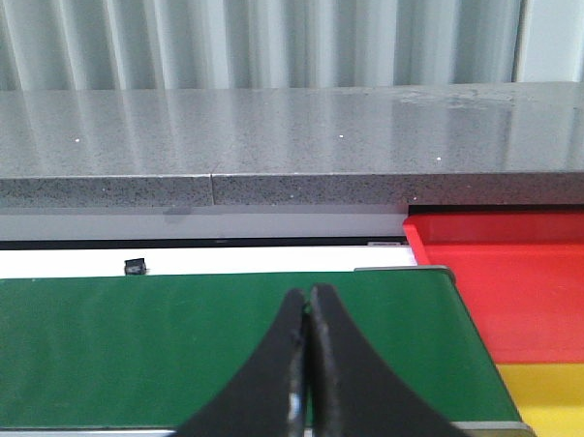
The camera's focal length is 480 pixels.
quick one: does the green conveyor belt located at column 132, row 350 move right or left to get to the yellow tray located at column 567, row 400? right
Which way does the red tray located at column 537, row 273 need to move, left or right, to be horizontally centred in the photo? left
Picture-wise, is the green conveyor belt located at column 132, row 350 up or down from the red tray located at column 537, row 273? down
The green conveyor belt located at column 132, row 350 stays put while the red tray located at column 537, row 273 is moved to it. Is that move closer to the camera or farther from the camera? closer
